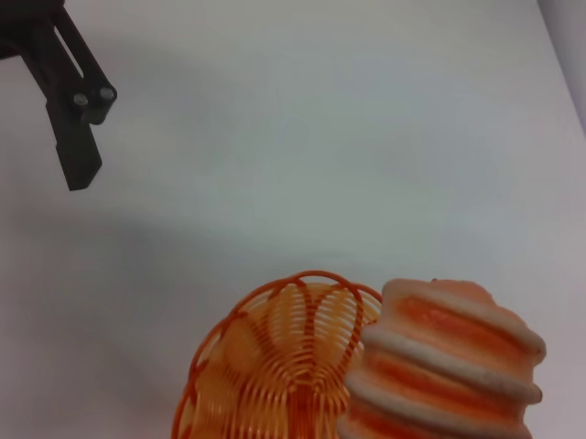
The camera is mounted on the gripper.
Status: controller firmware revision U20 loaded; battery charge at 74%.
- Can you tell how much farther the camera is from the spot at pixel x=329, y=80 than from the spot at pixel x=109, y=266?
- 0.132 m
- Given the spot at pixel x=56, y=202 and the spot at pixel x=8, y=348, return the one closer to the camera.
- The spot at pixel x=8, y=348
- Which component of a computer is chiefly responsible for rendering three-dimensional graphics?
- The graphics processing unit.
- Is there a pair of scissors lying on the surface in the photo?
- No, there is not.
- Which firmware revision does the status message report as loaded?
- The status message reports that firmware revision U20 is loaded.
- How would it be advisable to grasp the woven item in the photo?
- Gently, by its rim.
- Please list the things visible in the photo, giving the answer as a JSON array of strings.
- ["orange woven basket", "orange object with pale ridges", "black gripper part", "white surface"]
